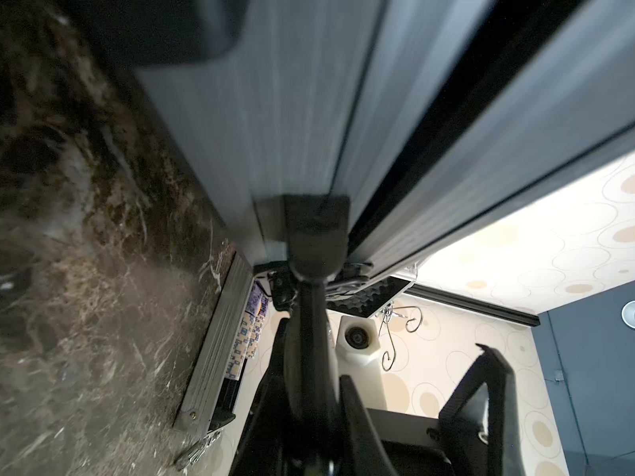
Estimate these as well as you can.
Q1. Checking: how far is point 31,325 from my camera right now?
A1. about 8.6 centimetres

Q2. Checking: how far is point 393,437 from my camera right now?
A2. about 16.3 centimetres

Q3. Checking: how far is point 228,254 from my camera right now?
A3. about 31.1 centimetres

Q4. Checking: how far is point 143,223 from my camera right now?
A4. about 13.6 centimetres

Q5. Checking: how far is point 68,166 from my camera right now?
A5. about 8.7 centimetres

